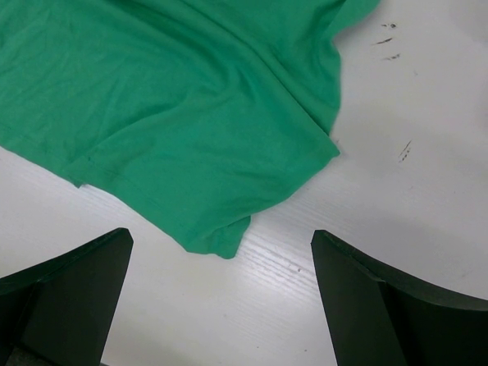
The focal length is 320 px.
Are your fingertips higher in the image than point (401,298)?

Yes

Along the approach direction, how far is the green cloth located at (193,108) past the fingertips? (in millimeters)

144 millimeters

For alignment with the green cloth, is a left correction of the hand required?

Yes

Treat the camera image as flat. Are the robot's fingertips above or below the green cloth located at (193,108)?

Below

